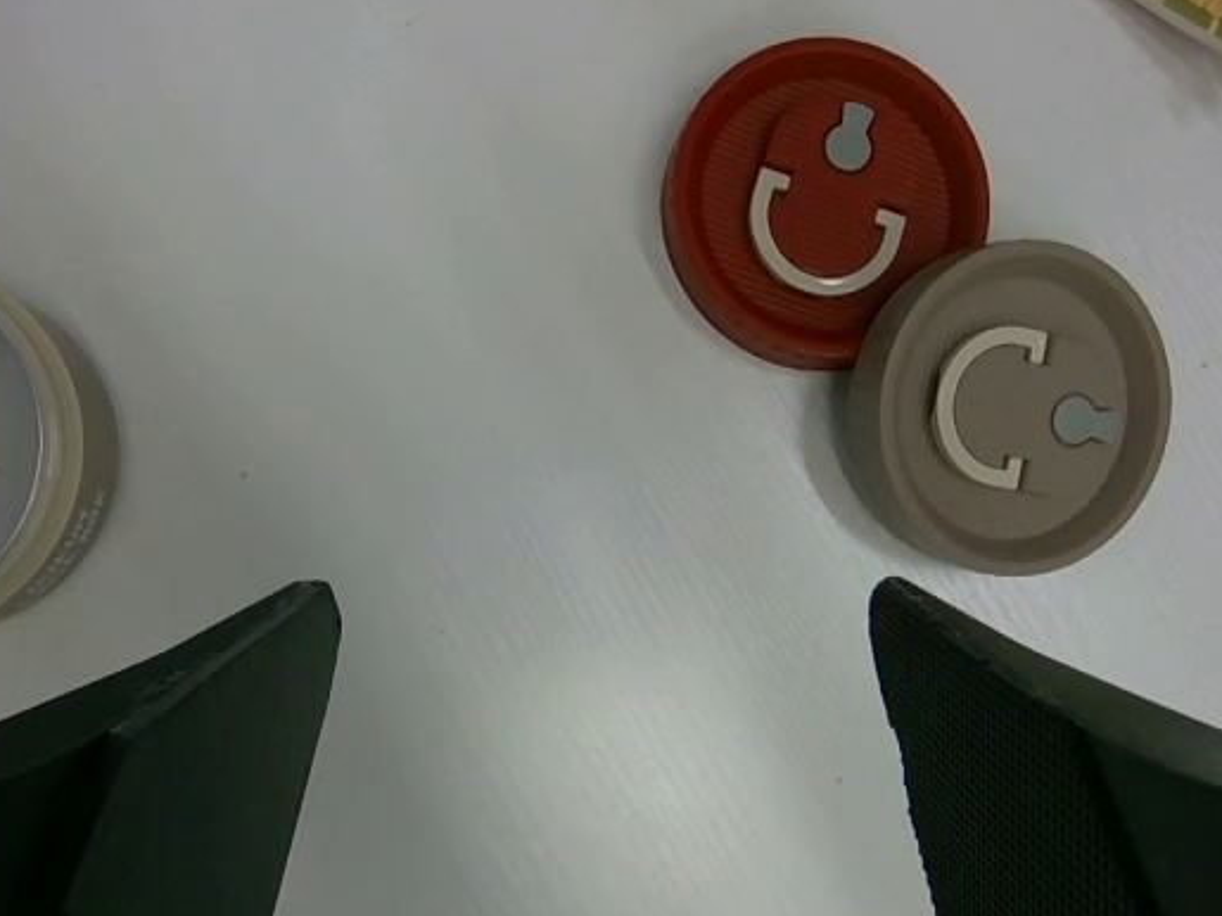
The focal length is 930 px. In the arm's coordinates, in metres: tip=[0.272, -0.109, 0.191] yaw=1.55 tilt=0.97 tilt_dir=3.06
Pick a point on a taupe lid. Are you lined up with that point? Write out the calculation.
Taupe lid: pixel (1012, 392)
Where the gripper would land if lowered straight down: (555, 586)
Gap right in the picture ≈ 0.155 m
Gap up in the picture ≈ 0.065 m
Picture right, in the arm's axes = (cos(yaw), sin(yaw)) = (cos(1.55), sin(1.55)) = (0.021, 1.000)
Picture up, in the arm's axes = (-sin(yaw), cos(yaw)) = (-1.000, 0.021)
Move = gap right × picture right + gap up × picture up = 0.155 × (0.021, 1.000) + 0.065 × (-1.000, 0.021) = (-0.062, 0.156) m
New position = tip + move = (0.272, -0.109) + (-0.062, 0.156) = (0.210, 0.047) m
Length of the move = √((-0.062)² + 0.156²) = 0.168 m
Lined up (within 0.02 m)? 0.168 ≥ 0.02, so no
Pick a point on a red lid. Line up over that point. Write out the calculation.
Red lid: pixel (826, 174)
Where the gripper would land if lowered straight down: (555, 586)
Gap right in the picture ≈ 0.094 m
Gap up in the picture ≈ 0.144 m
Picture right, in the arm's axes = (cos(yaw), sin(yaw)) = (cos(1.55), sin(1.55)) = (0.021, 1.000)
Picture up, in the arm's axes = (-sin(yaw), cos(yaw)) = (-1.000, 0.021)
Move = gap right × picture right + gap up × picture up = 0.094 × (0.021, 1.000) + 0.144 × (-1.000, 0.021) = (-0.142, 0.097) m
New position = tip + move = (0.272, -0.109) + (-0.142, 0.097) = (0.130, -0.012) m
Length of the move = √((-0.142)² + 0.097²) = 0.172 m
Lined up to begin with (within 0.02 m)? 0.172 ≥ 0.02, so no
